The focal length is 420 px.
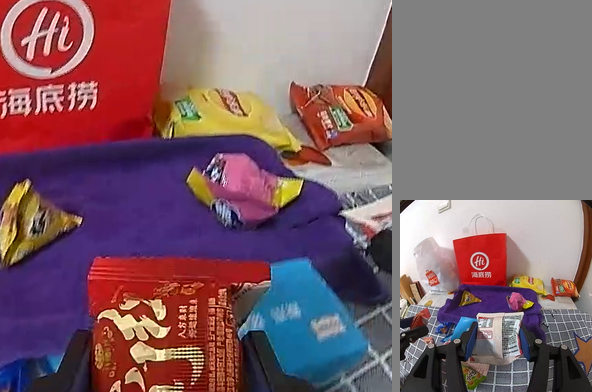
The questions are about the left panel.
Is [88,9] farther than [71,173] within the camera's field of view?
No

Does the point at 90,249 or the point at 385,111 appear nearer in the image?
the point at 90,249

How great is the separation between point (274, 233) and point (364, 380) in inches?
6.47

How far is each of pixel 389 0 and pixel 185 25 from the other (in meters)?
0.379

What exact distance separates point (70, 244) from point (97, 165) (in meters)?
0.105

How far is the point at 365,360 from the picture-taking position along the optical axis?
302mm

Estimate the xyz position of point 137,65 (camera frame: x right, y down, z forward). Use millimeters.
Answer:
(-55, -126, 393)

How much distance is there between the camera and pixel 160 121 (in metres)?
0.487

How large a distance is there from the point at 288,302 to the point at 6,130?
295 millimetres

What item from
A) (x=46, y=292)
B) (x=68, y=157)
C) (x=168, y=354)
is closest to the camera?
(x=168, y=354)

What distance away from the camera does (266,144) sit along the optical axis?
1.616ft

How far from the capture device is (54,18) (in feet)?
1.085

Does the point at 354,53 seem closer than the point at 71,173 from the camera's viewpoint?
No

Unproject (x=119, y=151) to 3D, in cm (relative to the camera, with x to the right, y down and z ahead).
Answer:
(-7.8, -4.6, 43.1)

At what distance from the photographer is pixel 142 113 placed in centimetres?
42.6

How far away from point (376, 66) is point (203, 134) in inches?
16.27

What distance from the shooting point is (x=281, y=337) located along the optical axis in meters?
0.240

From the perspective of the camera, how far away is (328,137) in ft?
1.912

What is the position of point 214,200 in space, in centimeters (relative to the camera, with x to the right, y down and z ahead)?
(1.7, 0.4, 38.6)

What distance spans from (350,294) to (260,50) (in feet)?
1.227

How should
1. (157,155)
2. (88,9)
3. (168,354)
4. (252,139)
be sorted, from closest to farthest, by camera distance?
(168,354) < (88,9) < (157,155) < (252,139)

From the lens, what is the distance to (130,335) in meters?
0.099

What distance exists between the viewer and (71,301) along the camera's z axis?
0.297m
